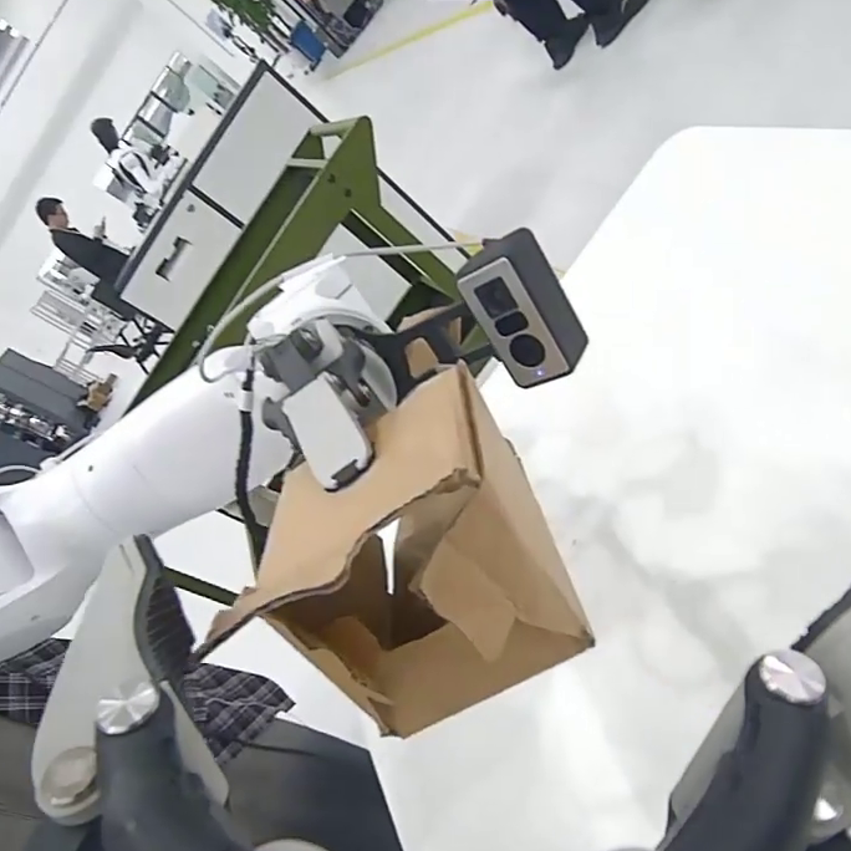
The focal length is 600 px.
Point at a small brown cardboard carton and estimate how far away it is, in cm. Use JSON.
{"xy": [478, 607], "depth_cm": 18.0}
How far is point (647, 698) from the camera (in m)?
0.342
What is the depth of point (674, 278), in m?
0.462
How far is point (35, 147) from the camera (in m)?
4.350
